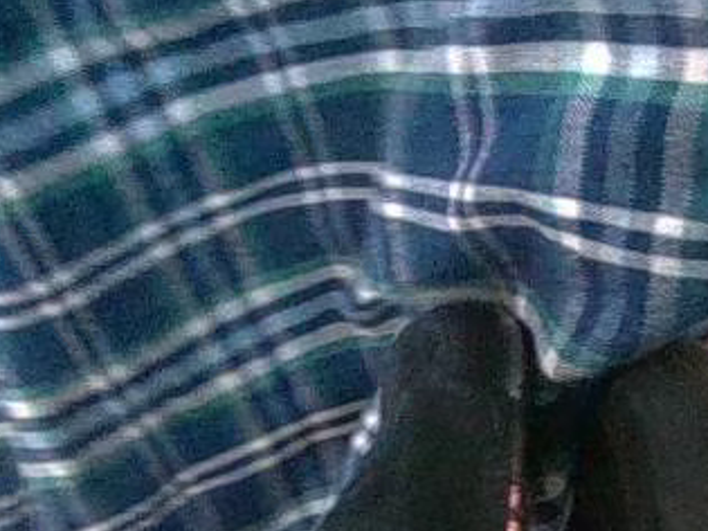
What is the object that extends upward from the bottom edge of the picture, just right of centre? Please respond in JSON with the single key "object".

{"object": "dark gripper finger"}

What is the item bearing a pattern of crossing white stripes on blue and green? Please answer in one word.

Fabric

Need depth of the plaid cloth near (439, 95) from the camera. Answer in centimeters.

Approximately 9.1 cm

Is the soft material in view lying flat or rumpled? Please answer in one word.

Rumpled

